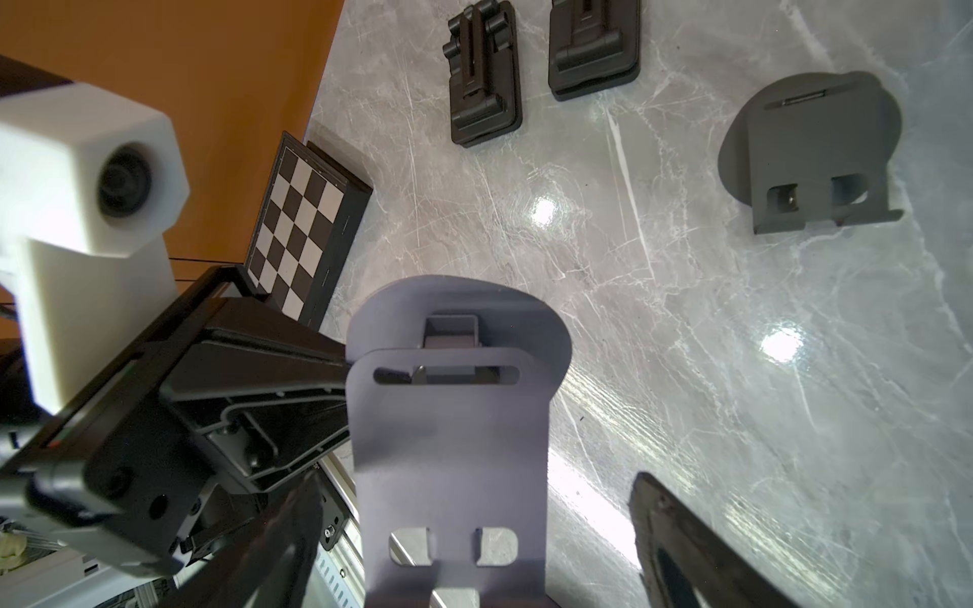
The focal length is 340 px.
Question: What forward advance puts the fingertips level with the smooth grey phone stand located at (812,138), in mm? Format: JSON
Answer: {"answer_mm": 161}

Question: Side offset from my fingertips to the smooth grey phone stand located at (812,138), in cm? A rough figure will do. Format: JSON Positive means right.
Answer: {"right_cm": 20}

